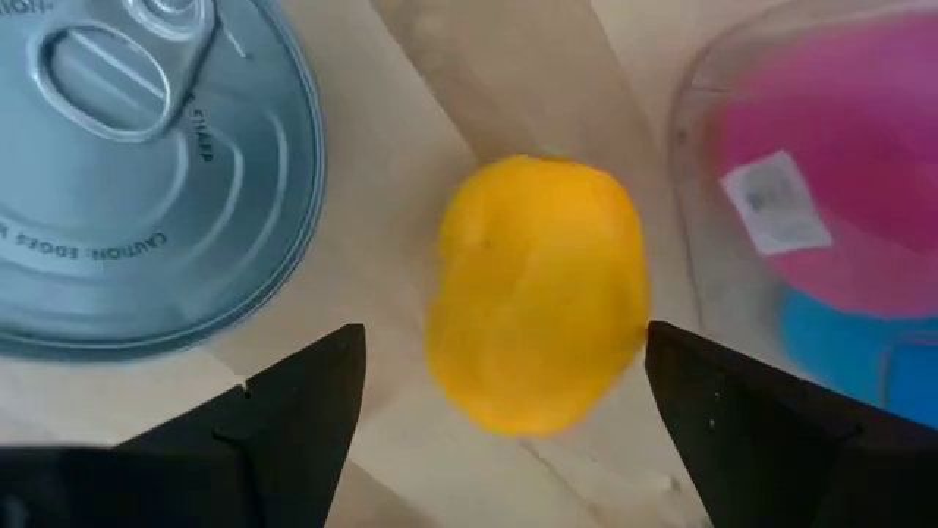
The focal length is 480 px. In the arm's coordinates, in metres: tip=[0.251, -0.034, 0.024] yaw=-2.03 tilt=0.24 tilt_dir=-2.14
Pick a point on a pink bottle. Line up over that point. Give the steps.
Pink bottle: pixel (821, 191)
Where the gripper would land: (511, 341)
Offset right in the image ≈ 0.080 m
Offset up in the image ≈ 0.031 m
Image right, in the arm's axes = (cos(yaw), sin(yaw)) = (cos(-2.03), sin(-2.03)) = (-0.443, -0.896)
Image up, in the arm's axes = (-sin(yaw), cos(yaw)) = (0.896, -0.443)
Move = offset right × image right + offset up × image up = 0.080 × (-0.443, -0.896) + 0.031 × (0.896, -0.443) = (-0.008, -0.085) m
New position = tip + move = (0.251, -0.034) + (-0.008, -0.085) = (0.243, -0.119) m
Length of the move = √((-0.008)² + (-0.085)²) = 0.085 m
Lined up to begin with (within 0.02 m)? 0.085 ≥ 0.02, so no
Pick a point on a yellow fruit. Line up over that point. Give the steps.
Yellow fruit: pixel (541, 294)
Where the gripper would land: (511, 341)
Offset right in the image ≈ 0.002 m
Offset up in the image ≈ 0.016 m
Image right, in the arm's axes = (cos(yaw), sin(yaw)) = (cos(-2.03), sin(-2.03)) = (-0.443, -0.896)
Image up, in the arm's axes = (-sin(yaw), cos(yaw)) = (0.896, -0.443)
Move = offset right × image right + offset up × image up = 0.002 × (-0.443, -0.896) + 0.016 × (0.896, -0.443) = (0.013, -0.009) m
New position = tip + move = (0.251, -0.034) + (0.013, -0.009) = (0.264, -0.043) m
Length of the move = √(0.013² + (-0.009)²) = 0.016 m
Lined up to begin with (within 0.02 m)? 0.016 < 0.02, so yes
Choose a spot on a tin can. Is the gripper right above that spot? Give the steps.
Tin can: pixel (139, 175)
Where the gripper would land: (511, 341)
Offset right in the image ≈ -0.071 m
Offset up in the image ≈ 0.040 m
Image right, in the arm's axes = (cos(yaw), sin(yaw)) = (cos(-2.03), sin(-2.03)) = (-0.443, -0.896)
Image up, in the arm's axes = (-sin(yaw), cos(yaw)) = (0.896, -0.443)
Move = offset right × image right + offset up × image up = -0.071 × (-0.443, -0.896) + 0.040 × (0.896, -0.443) = (0.067, 0.046) m
New position = tip + move = (0.251, -0.034) + (0.067, 0.046) = (0.318, 0.012) m
Length of the move = √(0.067² + 0.046²) = 0.081 m
Lined up (within 0.02 m)? 0.081 ≥ 0.02, so no
